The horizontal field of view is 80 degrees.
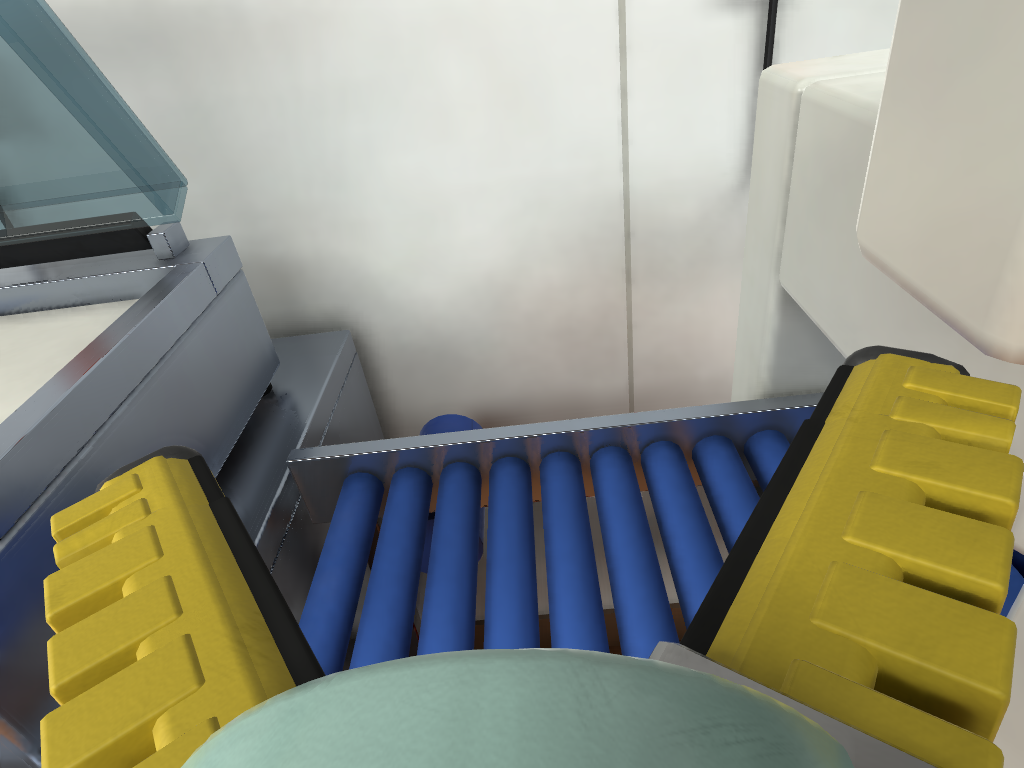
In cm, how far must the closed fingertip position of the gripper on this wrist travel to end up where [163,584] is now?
6.1

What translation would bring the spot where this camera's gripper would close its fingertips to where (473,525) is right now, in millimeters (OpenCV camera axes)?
(-35, 111, 429)

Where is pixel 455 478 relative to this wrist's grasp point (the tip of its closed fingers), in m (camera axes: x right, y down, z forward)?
(-0.055, 0.075, 0.468)

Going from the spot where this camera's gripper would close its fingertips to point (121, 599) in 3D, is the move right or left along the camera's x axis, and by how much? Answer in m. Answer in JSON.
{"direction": "left", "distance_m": 0.051}

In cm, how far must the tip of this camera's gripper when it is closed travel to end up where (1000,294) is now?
11.3

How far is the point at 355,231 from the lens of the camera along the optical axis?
85.8 centimetres

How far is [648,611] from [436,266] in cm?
59.5

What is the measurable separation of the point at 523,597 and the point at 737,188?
2.076 ft

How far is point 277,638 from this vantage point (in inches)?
2.89

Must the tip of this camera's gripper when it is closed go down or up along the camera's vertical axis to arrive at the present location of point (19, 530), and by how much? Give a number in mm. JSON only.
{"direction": "down", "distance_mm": 79}

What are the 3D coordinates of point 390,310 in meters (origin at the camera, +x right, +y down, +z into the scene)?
(-0.184, -0.111, 0.928)

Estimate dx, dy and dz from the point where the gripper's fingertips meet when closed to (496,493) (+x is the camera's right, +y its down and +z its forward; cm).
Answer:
(-1.5, 8.6, 44.9)

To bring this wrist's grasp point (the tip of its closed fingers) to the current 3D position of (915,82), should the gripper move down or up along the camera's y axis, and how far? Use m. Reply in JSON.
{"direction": "up", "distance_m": 0.091}

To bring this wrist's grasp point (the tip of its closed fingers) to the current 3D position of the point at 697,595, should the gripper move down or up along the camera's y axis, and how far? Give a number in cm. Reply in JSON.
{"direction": "down", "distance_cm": 14.0}

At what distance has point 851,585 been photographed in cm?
6.3

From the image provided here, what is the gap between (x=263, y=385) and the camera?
2.470 ft

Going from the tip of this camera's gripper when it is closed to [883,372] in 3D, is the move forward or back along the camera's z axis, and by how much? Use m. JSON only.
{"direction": "back", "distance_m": 0.023}

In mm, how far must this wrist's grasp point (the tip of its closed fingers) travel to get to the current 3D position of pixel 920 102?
137

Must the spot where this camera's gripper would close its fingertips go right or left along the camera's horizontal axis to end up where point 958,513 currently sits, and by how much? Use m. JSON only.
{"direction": "right", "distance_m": 0.052}

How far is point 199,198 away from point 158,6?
222mm
